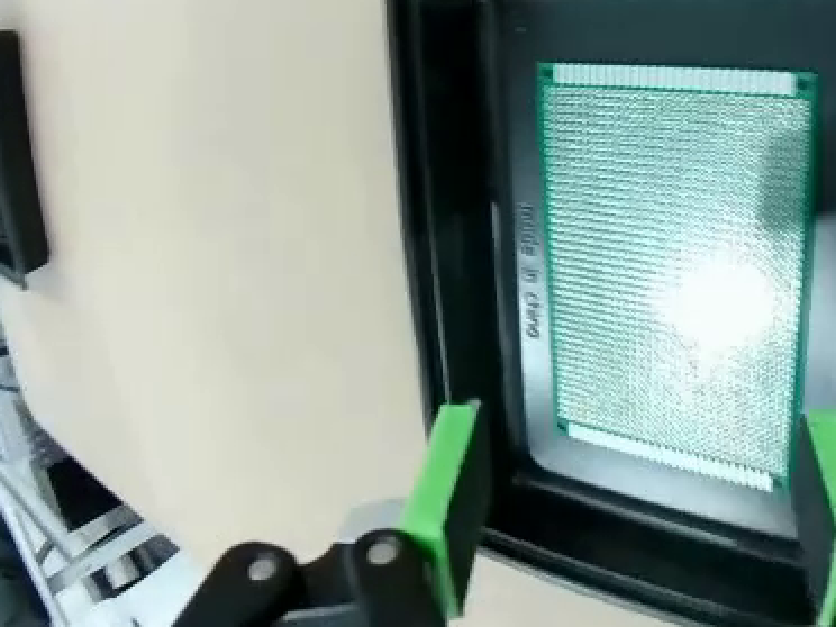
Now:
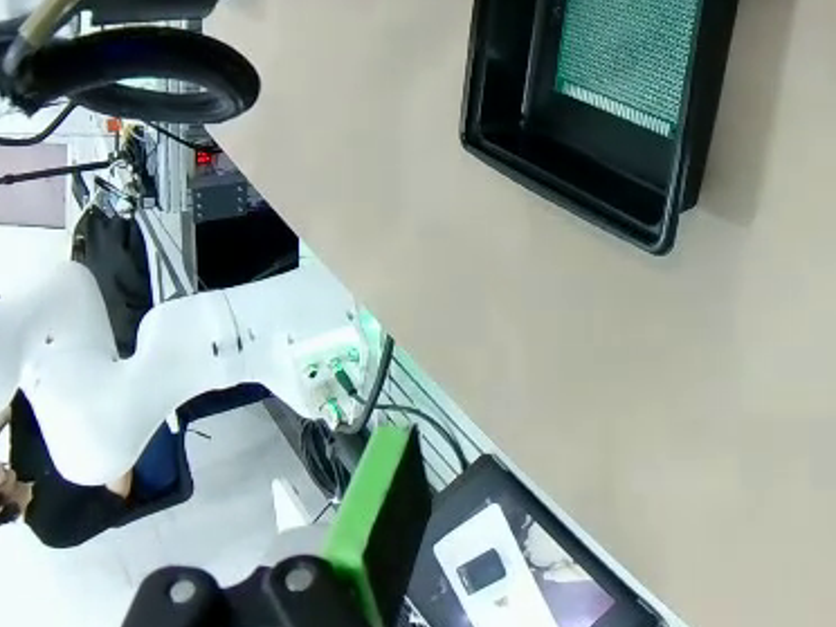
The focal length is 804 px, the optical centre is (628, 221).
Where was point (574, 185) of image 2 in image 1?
[664, 588]
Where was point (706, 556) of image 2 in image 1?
out of view
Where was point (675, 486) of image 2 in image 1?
out of view
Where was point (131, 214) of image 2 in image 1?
out of view
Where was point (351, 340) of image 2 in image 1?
hidden
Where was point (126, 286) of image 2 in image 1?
out of view
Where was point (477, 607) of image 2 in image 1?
out of view
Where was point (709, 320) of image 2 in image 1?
out of view
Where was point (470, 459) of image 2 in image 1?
out of view
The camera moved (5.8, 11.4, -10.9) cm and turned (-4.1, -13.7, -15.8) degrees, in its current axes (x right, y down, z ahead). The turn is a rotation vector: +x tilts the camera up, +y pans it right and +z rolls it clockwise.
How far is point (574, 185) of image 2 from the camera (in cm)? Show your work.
Same point in image 1: (664, 588)
Lens distortion: too large to triangulate
Depth ≈ 33.2 cm
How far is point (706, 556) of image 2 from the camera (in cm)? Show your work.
Same point in image 1: out of view, so can't triangulate
Depth ≈ 34.5 cm
